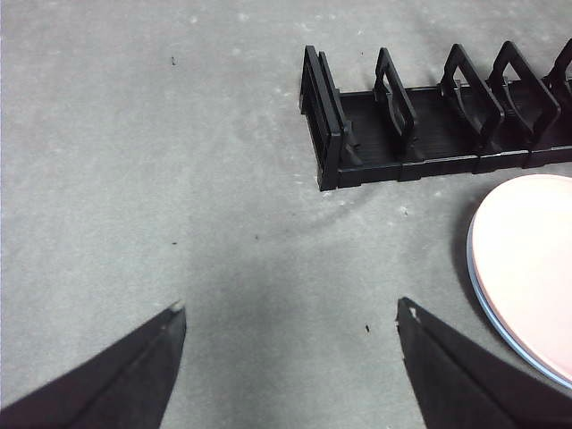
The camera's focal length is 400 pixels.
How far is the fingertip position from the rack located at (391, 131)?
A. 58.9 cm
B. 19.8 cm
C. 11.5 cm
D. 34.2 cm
D
